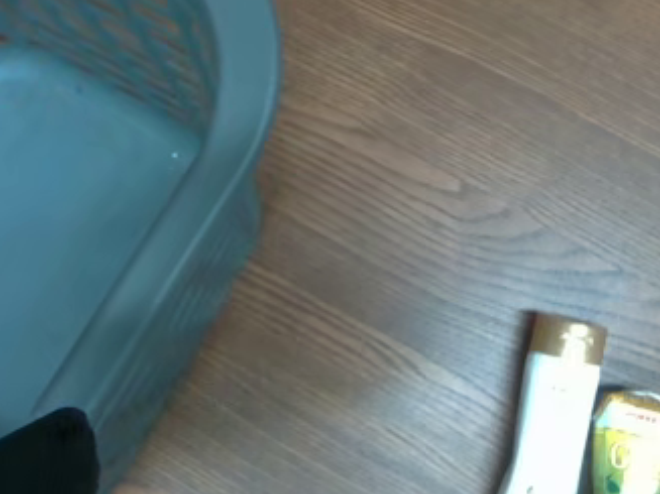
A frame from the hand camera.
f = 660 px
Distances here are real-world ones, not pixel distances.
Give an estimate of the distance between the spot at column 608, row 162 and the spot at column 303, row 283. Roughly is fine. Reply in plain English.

Taking depth into account, the spot at column 608, row 162 and the spot at column 303, row 283 are 239 millimetres apart.

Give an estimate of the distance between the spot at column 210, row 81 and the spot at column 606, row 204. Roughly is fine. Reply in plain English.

Taking depth into account, the spot at column 210, row 81 and the spot at column 606, row 204 are 336 millimetres apart.

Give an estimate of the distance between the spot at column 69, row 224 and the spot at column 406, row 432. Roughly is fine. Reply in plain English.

Taking depth into account, the spot at column 69, row 224 and the spot at column 406, row 432 are 268 millimetres apart.

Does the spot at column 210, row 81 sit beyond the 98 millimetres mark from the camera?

yes

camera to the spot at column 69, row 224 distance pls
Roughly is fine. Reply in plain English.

The camera is separated from the spot at column 69, row 224 by 471 millimetres.

